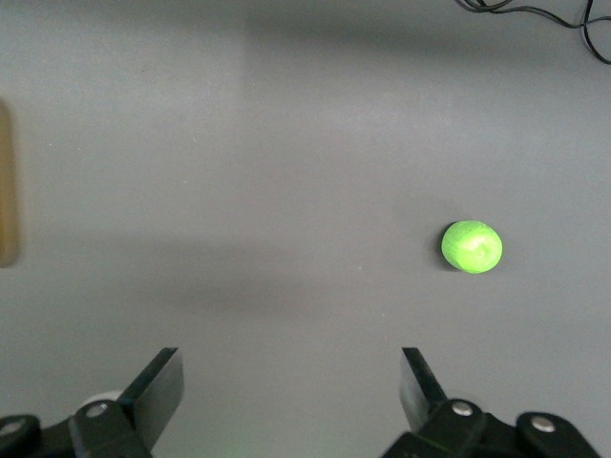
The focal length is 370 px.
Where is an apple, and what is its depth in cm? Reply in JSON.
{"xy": [471, 245], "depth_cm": 48.0}
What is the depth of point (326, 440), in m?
0.629
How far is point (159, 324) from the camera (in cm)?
59.5
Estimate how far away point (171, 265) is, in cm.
57.3
